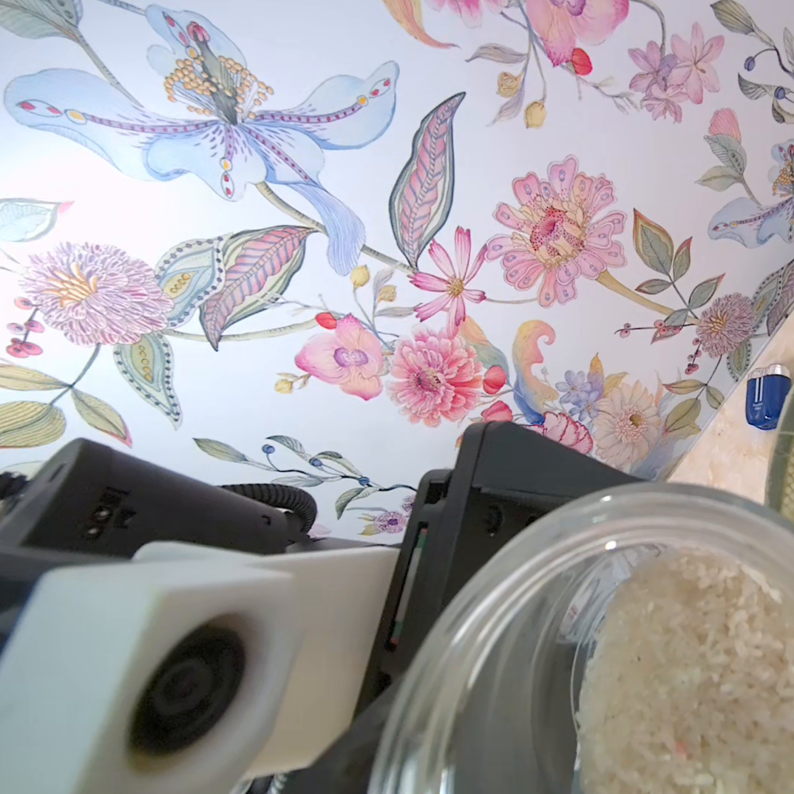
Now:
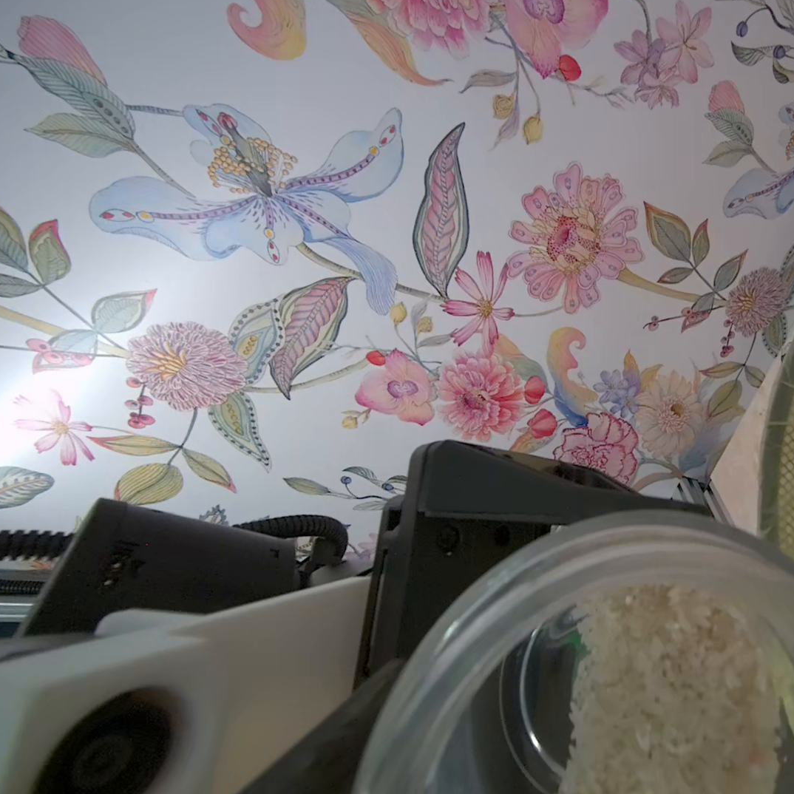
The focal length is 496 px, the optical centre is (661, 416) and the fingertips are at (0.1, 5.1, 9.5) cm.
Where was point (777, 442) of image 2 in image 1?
[786, 451]
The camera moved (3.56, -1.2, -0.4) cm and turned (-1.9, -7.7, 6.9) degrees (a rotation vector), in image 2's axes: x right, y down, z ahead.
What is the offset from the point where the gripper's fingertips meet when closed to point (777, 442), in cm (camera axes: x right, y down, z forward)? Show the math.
Match in image 1: (786, 451)
Lens distortion: small
With the camera's turn undone = (786, 451) rotated by (1.9, 7.7, -6.9) degrees = (862, 416)
Parallax in x = 862 - 777 = 85 px
Pixels from centre = 862 - 661 = 201 px
Depth = (focal length × move right - pixels from centre × move ahead) / parallax = (496 × 3.56 - 201 × (-0.4)) / 85 = (1765.76 - (-80.4)) / 85 = 1846.16 / 85 = 21.7 cm
Right of the camera = (x - centre x) × depth / focal length = (777 - 661) × 21.7 / 496 = 5.1 cm
Down from the camera = (y - centre y) × depth / focal length = (442 - 416) × 21.7 / 496 = 1.1 cm
Offset = (right, down, depth) - fingertips = (5.1, 1.1, 21.7) - (0.1, 5.1, 9.5) = (5.0, -4.0, 12.2) cm
If I closed now, would that point be between the fingertips? no
